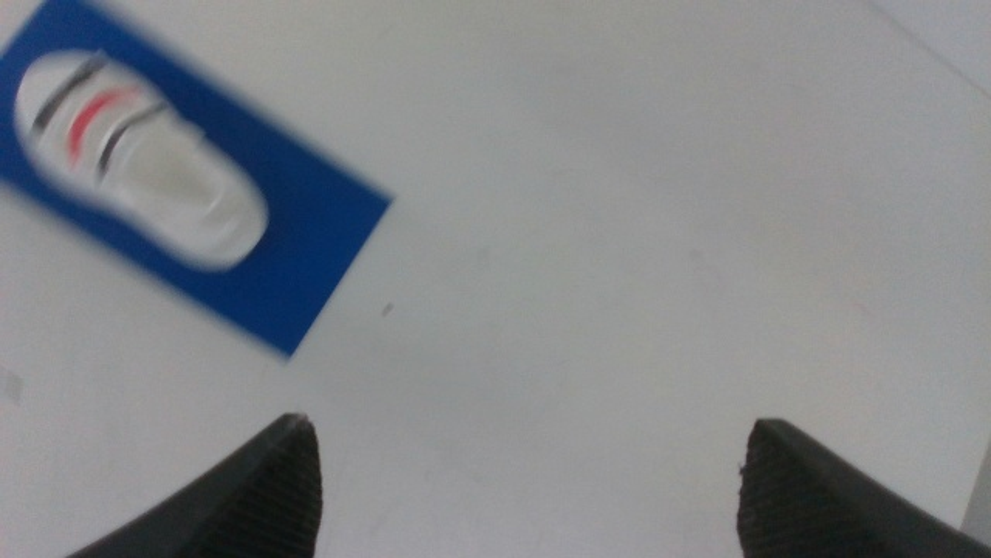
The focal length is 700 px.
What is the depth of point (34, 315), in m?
0.335
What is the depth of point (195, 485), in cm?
9.0
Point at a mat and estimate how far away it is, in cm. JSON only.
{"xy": [302, 233], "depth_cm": 37.0}
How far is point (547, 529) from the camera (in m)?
0.371
